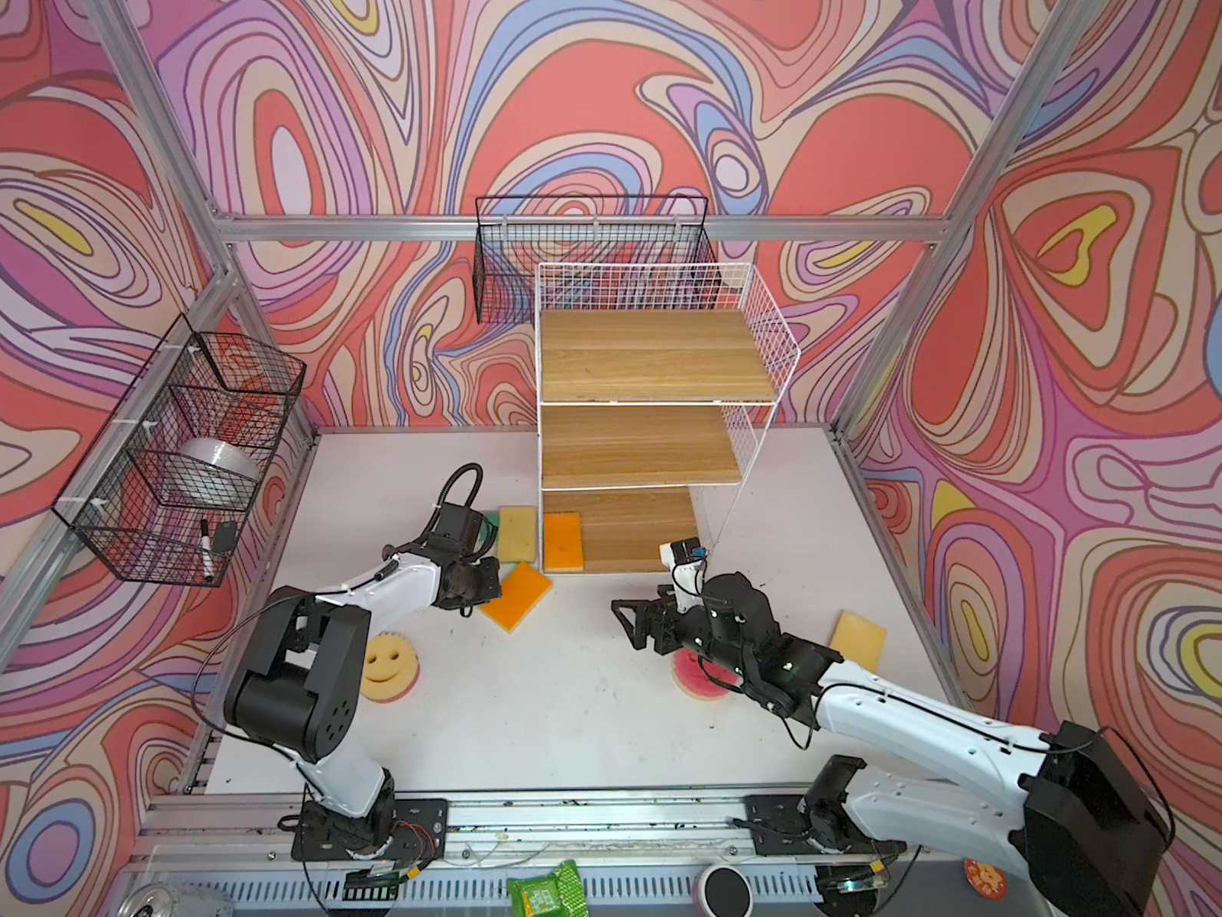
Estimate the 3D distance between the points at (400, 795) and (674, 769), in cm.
40.4
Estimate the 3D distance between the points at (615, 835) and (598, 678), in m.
0.211
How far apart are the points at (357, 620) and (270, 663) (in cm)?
7.7
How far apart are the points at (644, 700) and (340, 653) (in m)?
0.523
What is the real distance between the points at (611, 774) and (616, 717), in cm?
8.5
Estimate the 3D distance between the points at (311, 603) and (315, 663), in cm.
6.3
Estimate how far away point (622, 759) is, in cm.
81.4
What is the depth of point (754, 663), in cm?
62.0
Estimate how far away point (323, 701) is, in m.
0.461
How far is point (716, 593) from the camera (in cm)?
63.6
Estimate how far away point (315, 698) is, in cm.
46.0
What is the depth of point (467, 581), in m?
0.799
